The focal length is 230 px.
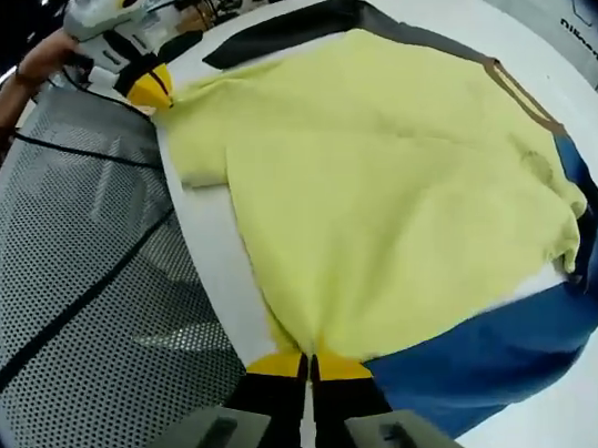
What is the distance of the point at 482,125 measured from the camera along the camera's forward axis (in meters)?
0.139

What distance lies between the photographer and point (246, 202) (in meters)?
0.150

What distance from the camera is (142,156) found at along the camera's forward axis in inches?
8.08

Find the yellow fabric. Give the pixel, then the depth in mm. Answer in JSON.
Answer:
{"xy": [391, 179], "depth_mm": 136}

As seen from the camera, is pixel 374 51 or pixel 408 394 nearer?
pixel 408 394

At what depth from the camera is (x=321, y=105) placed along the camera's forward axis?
0.553 feet

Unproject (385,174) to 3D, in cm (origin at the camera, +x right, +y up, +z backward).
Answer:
(5.4, 3.2, -13.8)

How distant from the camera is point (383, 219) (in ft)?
0.420

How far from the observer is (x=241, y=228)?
145 mm

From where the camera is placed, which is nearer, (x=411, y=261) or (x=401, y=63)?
(x=411, y=261)

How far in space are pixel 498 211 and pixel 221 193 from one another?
7.61 inches

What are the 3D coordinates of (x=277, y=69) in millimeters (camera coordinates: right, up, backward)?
(-22, 156, -197)

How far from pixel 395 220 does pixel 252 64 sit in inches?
9.01

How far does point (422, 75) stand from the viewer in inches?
6.59

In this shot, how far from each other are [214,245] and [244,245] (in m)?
0.022

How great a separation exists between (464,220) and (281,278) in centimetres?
11.7

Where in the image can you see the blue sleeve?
(502,350)

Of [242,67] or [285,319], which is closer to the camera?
[285,319]

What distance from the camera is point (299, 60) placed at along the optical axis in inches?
7.71
